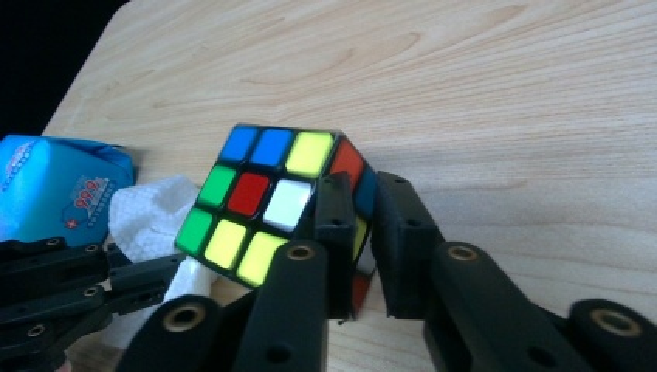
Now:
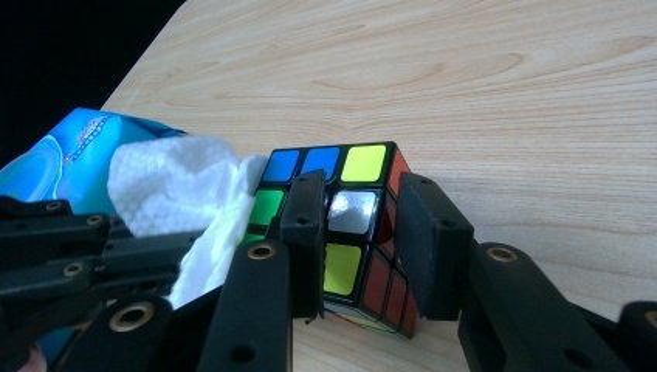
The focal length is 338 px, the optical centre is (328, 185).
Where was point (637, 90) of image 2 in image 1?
[510, 57]
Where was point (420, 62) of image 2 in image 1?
[334, 50]
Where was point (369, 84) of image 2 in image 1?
[290, 77]
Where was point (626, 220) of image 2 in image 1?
[501, 177]
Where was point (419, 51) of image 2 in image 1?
[332, 39]
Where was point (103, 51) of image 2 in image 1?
[38, 71]
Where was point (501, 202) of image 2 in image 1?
[403, 175]
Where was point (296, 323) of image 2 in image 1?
hidden
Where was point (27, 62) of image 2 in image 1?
out of view
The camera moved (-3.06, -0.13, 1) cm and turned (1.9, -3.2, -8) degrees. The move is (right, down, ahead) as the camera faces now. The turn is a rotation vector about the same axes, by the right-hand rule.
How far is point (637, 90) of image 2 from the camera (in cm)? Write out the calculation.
Match in image 1: (510, 57)
Lens distortion: small
Corrected for the turn = (510, 57) rotated by (-1.9, 3.2, 8) degrees = (549, 94)
Shift in x = 549 - 637 = -88 px
Pixels from centre = 549 - 328 = 221 px
Depth = (focal length * move right - pixels from centre * move ahead) / shift = (338 * (-3.06) - 221 * 1) / (-88) = (-1034.28 - 221) / (-88) = -1255.28 / (-88) = 14.3 cm
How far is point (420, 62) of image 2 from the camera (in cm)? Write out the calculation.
Match in image 1: (334, 50)
Lens distortion: small
Corrected for the turn = (334, 50) rotated by (-1.9, 3.2, 8) degrees = (370, 66)
Shift in x = 370 - 420 = -50 px
Pixels from centre = 370 - 328 = 42 px
Depth = (focal length * move right - pixels from centre * move ahead) / shift = (338 * (-3.06) - 42 * 1) / (-50) = (-1034.28 - 42) / (-50) = -1076.28 / (-50) = 21.5 cm
